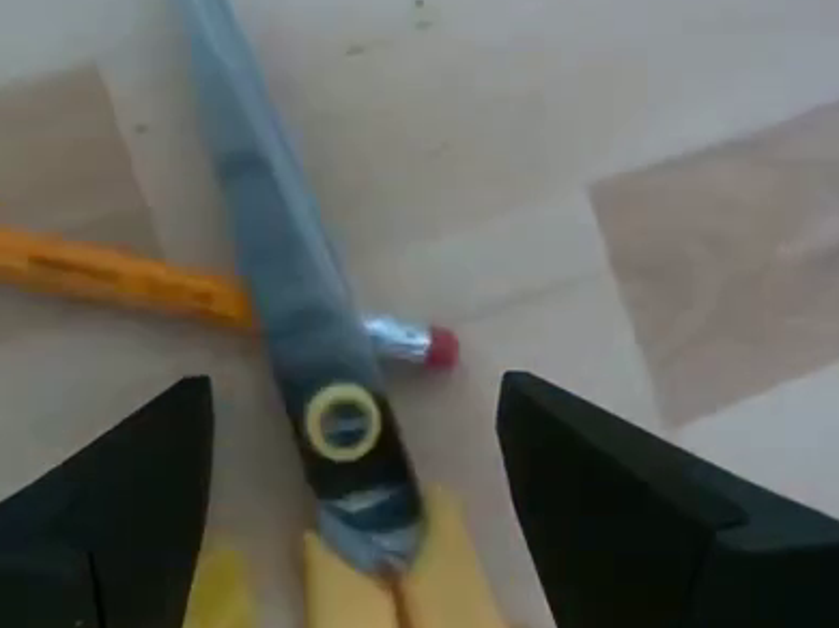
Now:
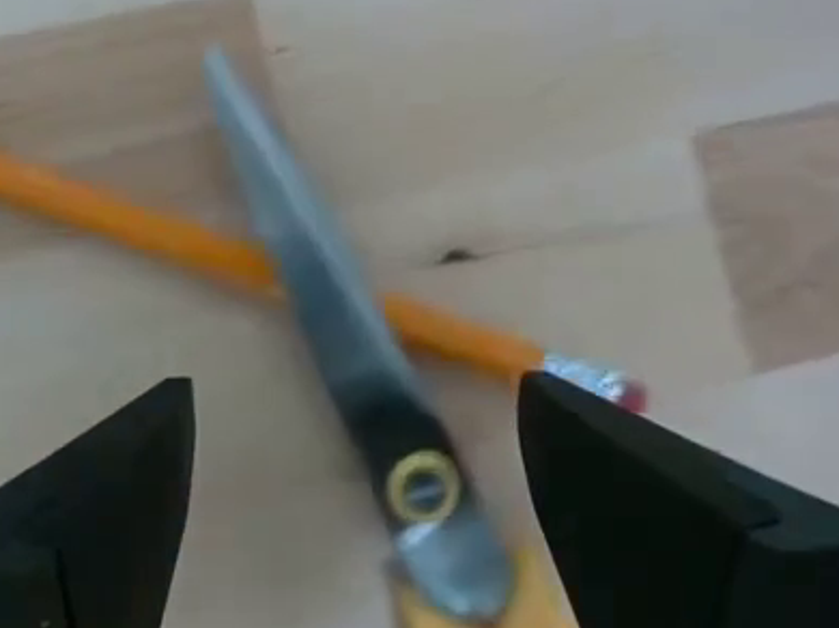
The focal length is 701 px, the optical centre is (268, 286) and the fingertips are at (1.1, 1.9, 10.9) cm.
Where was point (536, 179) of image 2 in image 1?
[433, 250]
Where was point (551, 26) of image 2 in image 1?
[436, 83]
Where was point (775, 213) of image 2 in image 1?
[676, 261]
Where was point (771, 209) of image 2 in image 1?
[671, 257]
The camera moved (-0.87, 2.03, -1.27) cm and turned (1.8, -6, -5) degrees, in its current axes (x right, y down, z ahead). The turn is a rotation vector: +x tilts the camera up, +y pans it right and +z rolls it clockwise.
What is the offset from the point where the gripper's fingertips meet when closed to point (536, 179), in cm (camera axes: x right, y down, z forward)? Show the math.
Match in image 1: (433, 250)
Lens distortion: small
With the camera's turn undone = (433, 250) rotated by (-1.8, 6, 5) degrees = (514, 289)
Disparity in y = 289 − 179 = 110 px
Pixels from centre = 289 − 286 = 3 px
Depth = (focal length × move down − pixels from centre × move ahead) / disparity = (701 × 2.03 − 3 × (-1.27)) / 110 = (1423.03 − (-3.81)) / 110 = 1426.84 / 110 = 13.0 cm
Right of the camera = (x − centre x) × depth / focal length = (536 − 268) × 13.0 / 701 = 5.0 cm
Down from the camera = (y − centre y) × depth / focal length = (179 − 286) × 13.0 / 701 = -2.0 cm
Offset = (right, down, depth) − fingertips = (5.0, -2.0, 13.0) − (1.1, 1.9, 10.9) = (3.9, -3.9, 2.1) cm
Between the fingers? no
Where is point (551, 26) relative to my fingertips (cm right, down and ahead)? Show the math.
Match in image 1: (436, 83)
Lens distortion: small
With the camera's turn undone = (436, 83) rotated by (-1.8, 6, 5) degrees = (531, 119)
Disparity in y = 119 − 26 = 93 px
Pixels from centre = 119 − 286 = -167 px
Depth = (focal length × move down − pixels from centre × move ahead) / disparity = (701 × 2.03 − (-167) × (-1.27)) / 93 = (1423.03 − 212.09) / 93 = 1210.94 / 93 = 13.0 cm
Right of the camera = (x − centre x) × depth / focal length = (551 − 268) × 13.0 / 701 = 5.2 cm
Down from the camera = (y − centre y) × depth / focal length = (26 − 286) × 13.0 / 701 = -4.8 cm
Offset = (right, down, depth) − fingertips = (5.2, -4.8, 13.0) − (1.1, 1.9, 10.9) = (4.1, -6.7, 2.1) cm
Between the fingers? no
